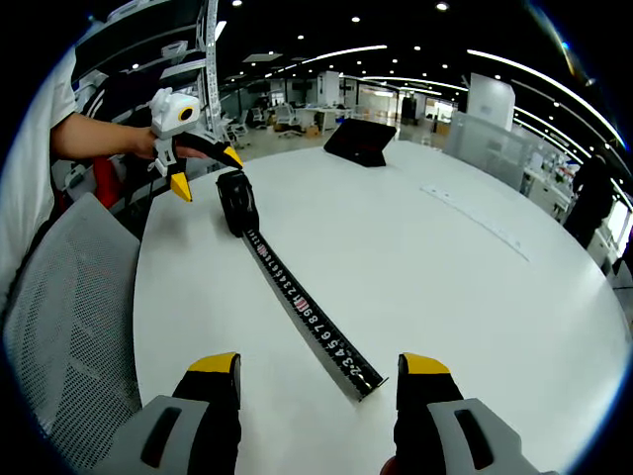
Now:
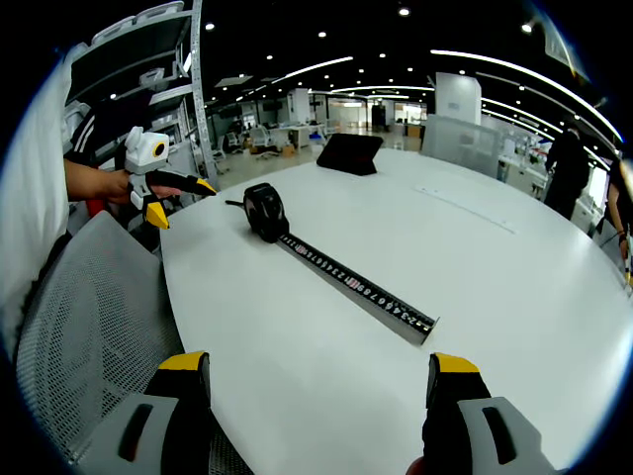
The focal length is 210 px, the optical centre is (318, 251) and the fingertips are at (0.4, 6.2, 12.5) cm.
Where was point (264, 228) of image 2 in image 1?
[232, 220]
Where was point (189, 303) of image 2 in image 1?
[149, 294]
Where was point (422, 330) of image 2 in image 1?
[364, 385]
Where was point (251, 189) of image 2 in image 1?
[225, 175]
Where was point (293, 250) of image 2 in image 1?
[254, 250]
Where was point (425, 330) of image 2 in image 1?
[368, 386]
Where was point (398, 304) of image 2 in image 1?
[344, 344]
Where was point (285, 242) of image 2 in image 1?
[250, 239]
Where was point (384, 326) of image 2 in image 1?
[322, 366]
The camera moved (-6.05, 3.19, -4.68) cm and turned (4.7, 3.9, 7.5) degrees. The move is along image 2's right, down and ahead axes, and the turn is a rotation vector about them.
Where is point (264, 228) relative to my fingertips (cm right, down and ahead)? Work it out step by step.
In image 1: (232, 220)
Lens distortion: too large to triangulate
Depth ~ 31.6 cm
Right of the camera ~ -8.4 cm
Down from the camera ~ -3.7 cm
Offset = (right, down, depth) - fingertips = (-8.4, -3.7, 31.6) - (0.4, 6.2, 12.5) = (-8.8, -9.9, 19.1) cm
Would closing now pinch that exact spot? no
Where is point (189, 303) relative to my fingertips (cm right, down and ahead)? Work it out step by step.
In image 1: (149, 294)
Lens distortion: too large to triangulate
Depth ~ 23.0 cm
Right of the camera ~ -16.8 cm
Down from the camera ~ 6.7 cm
Offset = (right, down, depth) - fingertips = (-16.8, 6.7, 23.0) - (0.4, 6.2, 12.5) = (-17.2, 0.5, 10.5) cm
Would closing now pinch that exact spot? no
